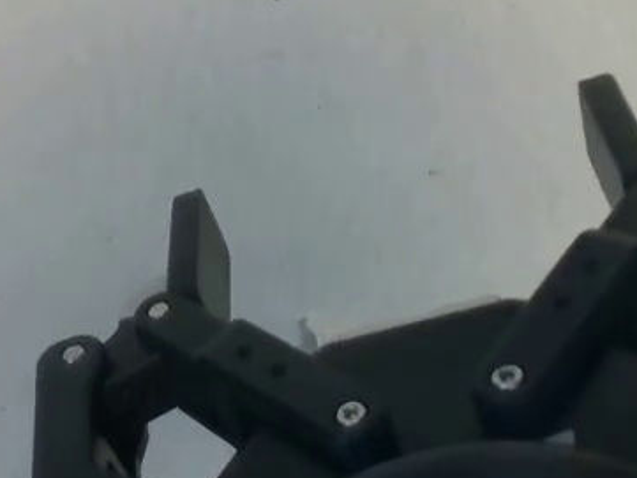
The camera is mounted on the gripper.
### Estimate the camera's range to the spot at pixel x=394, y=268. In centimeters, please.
50.6 cm.

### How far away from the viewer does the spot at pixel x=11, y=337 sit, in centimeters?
52.9 cm.

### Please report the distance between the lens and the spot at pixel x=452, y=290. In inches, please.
20.3 in.

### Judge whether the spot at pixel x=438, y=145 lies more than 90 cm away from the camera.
No.

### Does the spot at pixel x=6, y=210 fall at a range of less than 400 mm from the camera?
No.

